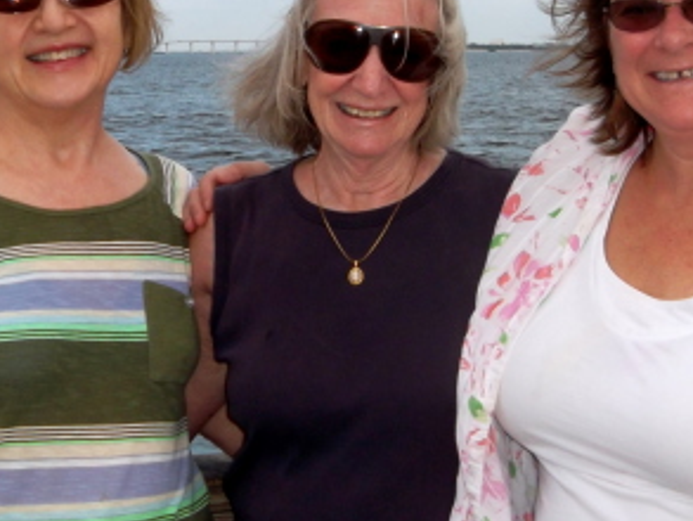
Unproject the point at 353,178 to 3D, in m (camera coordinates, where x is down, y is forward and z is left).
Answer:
(-0.19, 2.87, -0.02)

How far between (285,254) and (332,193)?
0.20 meters

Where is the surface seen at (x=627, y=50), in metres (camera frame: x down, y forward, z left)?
(-0.44, 2.52, -0.59)

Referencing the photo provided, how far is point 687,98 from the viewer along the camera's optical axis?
245 cm

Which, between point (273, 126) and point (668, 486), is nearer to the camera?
point (668, 486)

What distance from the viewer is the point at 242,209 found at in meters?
2.85

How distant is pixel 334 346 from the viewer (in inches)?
105

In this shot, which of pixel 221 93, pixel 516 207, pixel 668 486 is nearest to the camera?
pixel 668 486

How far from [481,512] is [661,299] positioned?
596 mm

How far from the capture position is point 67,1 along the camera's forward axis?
246 centimetres

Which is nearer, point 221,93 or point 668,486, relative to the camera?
point 668,486

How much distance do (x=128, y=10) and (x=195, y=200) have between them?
1.45ft

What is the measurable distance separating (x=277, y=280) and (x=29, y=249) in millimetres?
598

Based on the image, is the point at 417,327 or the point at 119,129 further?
the point at 119,129

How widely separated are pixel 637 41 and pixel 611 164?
36cm

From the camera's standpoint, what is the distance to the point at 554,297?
2.58 meters

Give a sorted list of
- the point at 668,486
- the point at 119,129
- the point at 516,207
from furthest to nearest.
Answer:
the point at 119,129, the point at 516,207, the point at 668,486

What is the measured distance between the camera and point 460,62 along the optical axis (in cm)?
299

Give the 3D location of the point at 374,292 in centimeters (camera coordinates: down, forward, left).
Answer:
(7, 270, -6)

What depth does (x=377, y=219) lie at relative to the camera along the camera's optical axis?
2794 mm

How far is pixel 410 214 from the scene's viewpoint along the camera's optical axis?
2809mm

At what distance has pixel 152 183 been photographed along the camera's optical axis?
2.69 meters

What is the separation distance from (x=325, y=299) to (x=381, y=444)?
0.34 m
